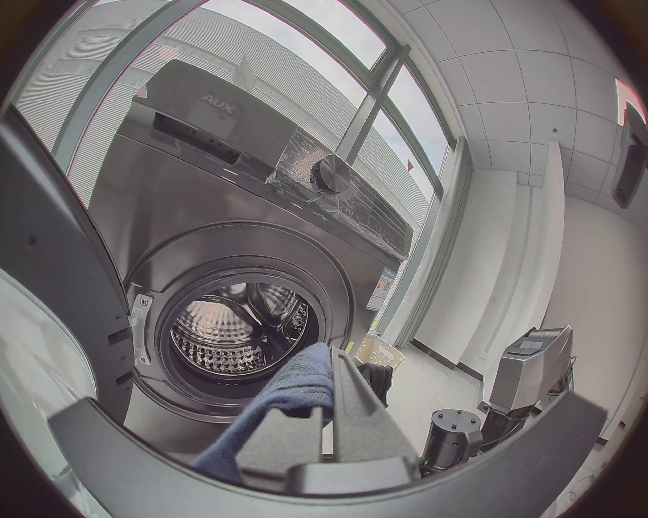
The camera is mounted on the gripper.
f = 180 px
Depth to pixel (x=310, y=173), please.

9.3 in

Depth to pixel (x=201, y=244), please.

7.8 in

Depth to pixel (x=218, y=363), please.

14.4 in

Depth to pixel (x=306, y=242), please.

10.9 in

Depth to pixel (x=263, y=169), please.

7.9 in

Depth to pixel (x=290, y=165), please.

8.6 in

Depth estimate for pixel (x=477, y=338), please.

63.1 in

